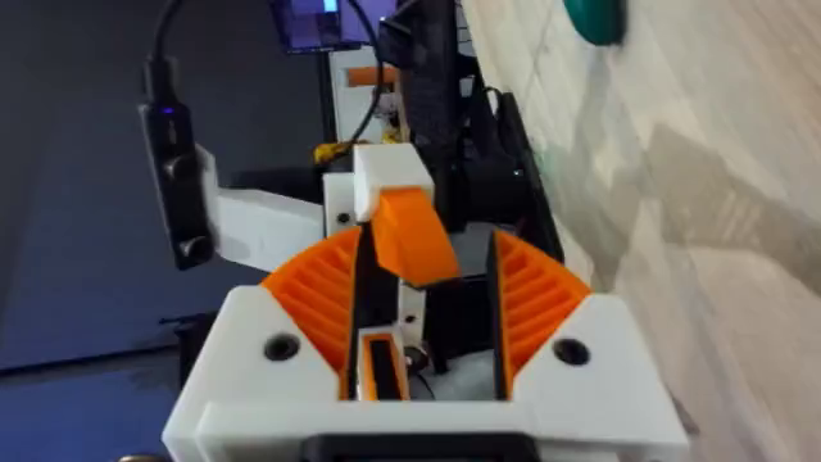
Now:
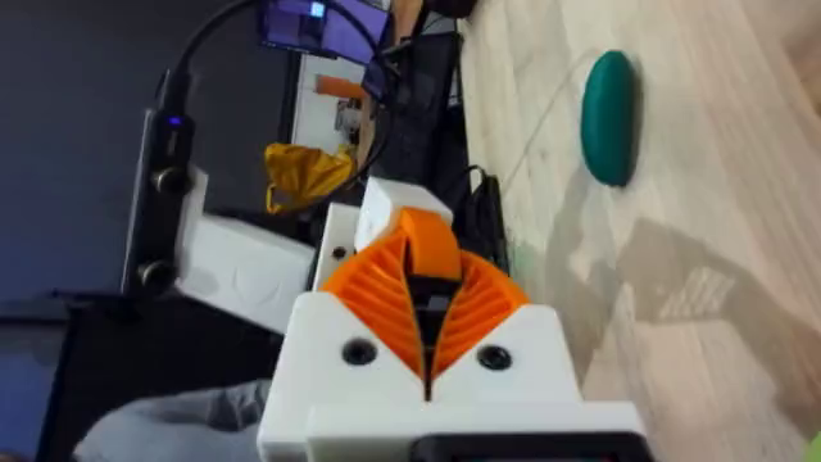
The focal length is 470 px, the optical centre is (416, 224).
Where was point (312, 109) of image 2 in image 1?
[348, 103]
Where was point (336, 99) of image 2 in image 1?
[370, 88]
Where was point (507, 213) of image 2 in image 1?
[527, 124]
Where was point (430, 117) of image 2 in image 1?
[445, 63]
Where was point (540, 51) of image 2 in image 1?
out of view
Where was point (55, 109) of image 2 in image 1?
[129, 161]
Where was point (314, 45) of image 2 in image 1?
[336, 40]
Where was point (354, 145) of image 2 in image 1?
[396, 128]
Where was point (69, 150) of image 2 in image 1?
[148, 194]
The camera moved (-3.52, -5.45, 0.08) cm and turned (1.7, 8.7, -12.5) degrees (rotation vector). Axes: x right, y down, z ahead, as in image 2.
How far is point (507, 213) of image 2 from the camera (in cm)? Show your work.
Match in image 1: (527, 124)
Lens distortion: small
Corrected for the turn = (527, 124) rotated by (-1.7, -8.7, 12.5) degrees = (471, 159)
Shift in y = 159 − 213 = -54 px
Pixels from centre = 159 − 224 = -65 px
Depth = (focal length × move down − pixels from centre × move ahead) ÷ shift = (470 × (-5.45) − (-65) × 0.08) ÷ (-54) = (-2561.5 − (-5.2)) ÷ (-54) = -2556.3 ÷ (-54) = 47.3 cm
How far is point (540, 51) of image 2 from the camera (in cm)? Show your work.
Match in image 1: out of view, so can't triangulate
Depth by eye ≈ 43.8 cm
